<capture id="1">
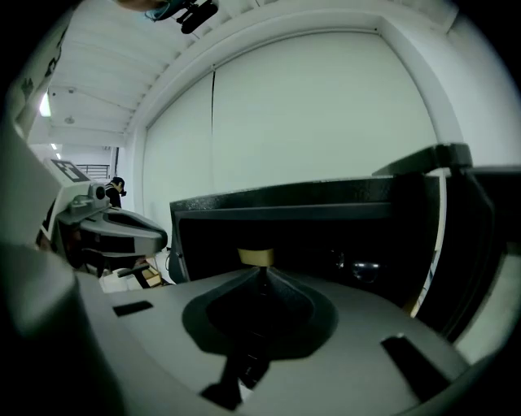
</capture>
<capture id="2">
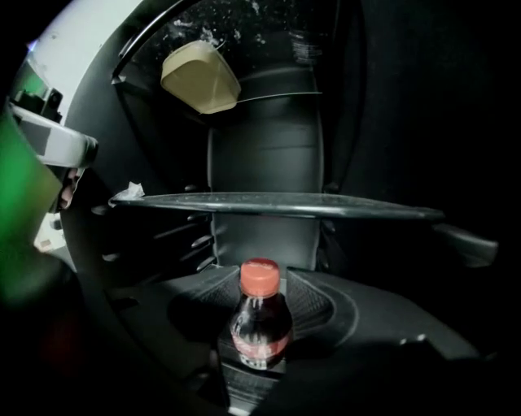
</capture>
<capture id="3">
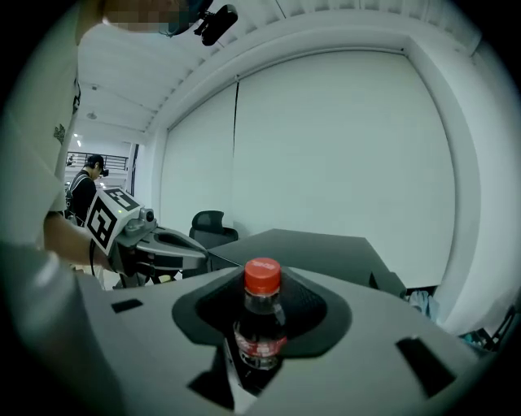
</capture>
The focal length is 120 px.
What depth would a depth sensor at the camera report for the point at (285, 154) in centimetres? 82.8
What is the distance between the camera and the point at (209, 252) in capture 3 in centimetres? 26.9
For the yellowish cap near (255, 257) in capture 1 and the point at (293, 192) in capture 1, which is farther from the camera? yellowish cap near (255, 257) in capture 1
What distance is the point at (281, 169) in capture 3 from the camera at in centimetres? 84.9
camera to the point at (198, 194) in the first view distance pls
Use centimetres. 109.0
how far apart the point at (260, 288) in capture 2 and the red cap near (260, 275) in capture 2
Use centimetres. 1.0
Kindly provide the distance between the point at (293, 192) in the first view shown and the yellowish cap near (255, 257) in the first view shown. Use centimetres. 22.4
